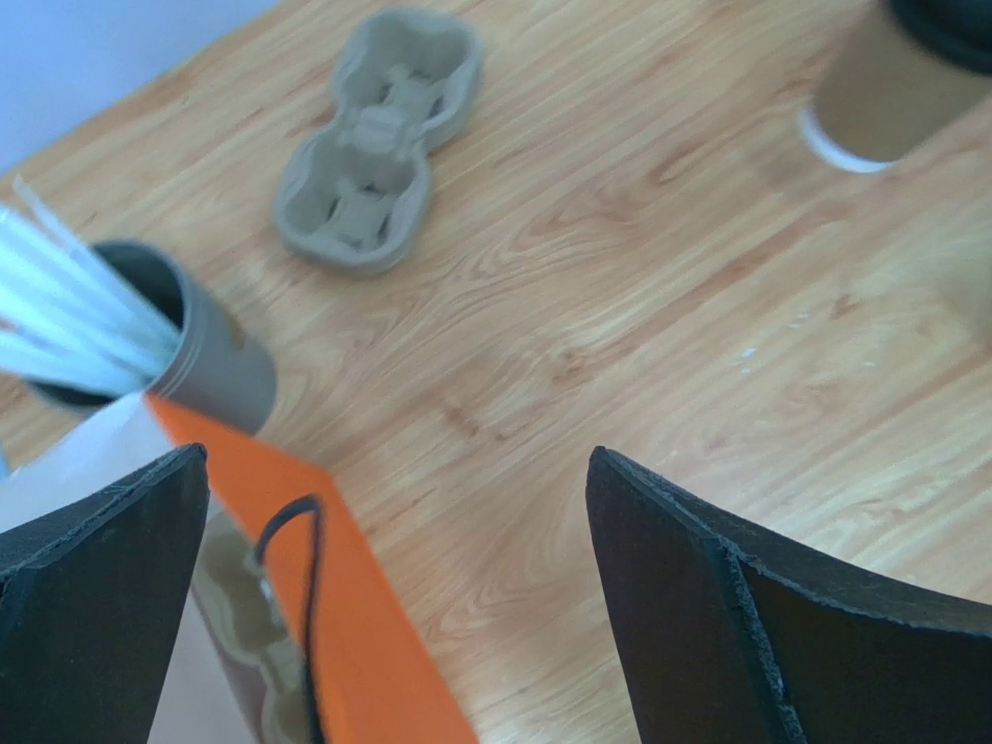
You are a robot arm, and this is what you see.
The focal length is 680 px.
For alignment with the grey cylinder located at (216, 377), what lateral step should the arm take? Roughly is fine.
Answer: 11 cm to the left
